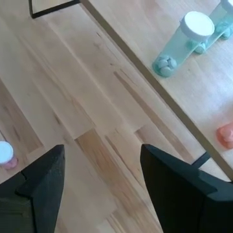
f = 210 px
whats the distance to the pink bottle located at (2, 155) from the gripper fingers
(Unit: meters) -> 0.175
